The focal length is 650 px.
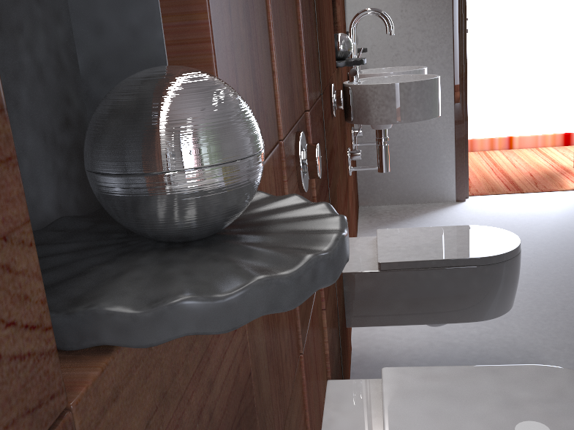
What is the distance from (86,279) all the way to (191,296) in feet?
0.23

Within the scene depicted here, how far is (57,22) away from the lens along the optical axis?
52 cm

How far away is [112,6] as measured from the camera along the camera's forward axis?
0.53 meters

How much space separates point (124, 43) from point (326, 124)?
95 centimetres

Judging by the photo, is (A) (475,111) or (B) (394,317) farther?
(B) (394,317)

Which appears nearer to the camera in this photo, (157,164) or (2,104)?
(2,104)

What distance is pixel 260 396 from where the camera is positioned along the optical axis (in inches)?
25.3

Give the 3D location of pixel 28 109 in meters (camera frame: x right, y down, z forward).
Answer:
(-0.18, -0.08, 0.47)

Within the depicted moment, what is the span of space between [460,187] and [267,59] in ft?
2.63

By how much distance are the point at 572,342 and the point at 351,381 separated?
0.61m

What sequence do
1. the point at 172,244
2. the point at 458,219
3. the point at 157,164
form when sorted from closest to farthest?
the point at 157,164, the point at 172,244, the point at 458,219

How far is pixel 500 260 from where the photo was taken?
1.50 metres

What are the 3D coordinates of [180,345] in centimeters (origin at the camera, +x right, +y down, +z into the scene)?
(-7, 8, 40)

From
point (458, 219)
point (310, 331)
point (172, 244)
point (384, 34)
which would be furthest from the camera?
point (458, 219)

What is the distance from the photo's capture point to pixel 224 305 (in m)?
0.30

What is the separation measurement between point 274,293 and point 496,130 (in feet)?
4.01

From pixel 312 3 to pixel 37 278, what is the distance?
47.6 inches

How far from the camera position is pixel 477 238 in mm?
1496

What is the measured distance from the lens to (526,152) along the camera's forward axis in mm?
1426

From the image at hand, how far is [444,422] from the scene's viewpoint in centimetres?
109

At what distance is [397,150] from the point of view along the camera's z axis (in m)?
1.46

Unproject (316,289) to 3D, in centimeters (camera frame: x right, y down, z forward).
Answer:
(2, 4, 34)

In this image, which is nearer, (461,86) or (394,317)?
(461,86)
